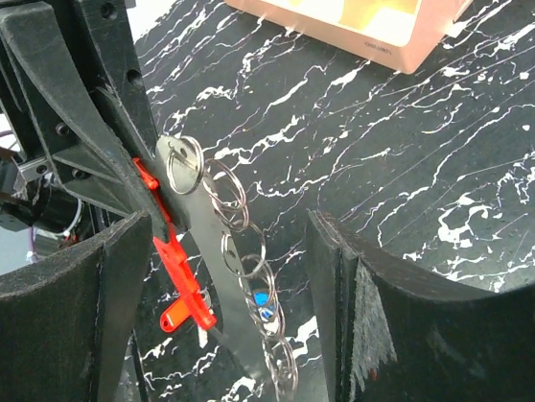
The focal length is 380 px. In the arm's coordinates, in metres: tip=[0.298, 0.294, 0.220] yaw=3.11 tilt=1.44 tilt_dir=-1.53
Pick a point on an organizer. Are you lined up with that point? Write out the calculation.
Organizer: pixel (383, 1)
Spot straight below the gripper: (227, 217)
Gap right in the image ≈ 0.081 m
Gap up in the image ≈ 0.298 m
Image right, in the arm's axes = (cos(yaw), sin(yaw)) = (cos(3.11), sin(3.11)) = (-1.000, 0.032)
Image up, in the arm's axes = (-sin(yaw), cos(yaw)) = (-0.032, -1.000)
Move = gap right * image right + gap up * image up = 0.081 * (-1.000, 0.032) + 0.298 * (-0.032, -1.000) = (-0.091, -0.295) m
New position = tip + move = (0.298, 0.294) + (-0.091, -0.295) = (0.207, -0.001) m
Length of the move = sqrt((-0.091)^2 + (-0.295)^2) = 0.309 m
Lined up (within 0.02 m)? 0.309 >= 0.02, so no
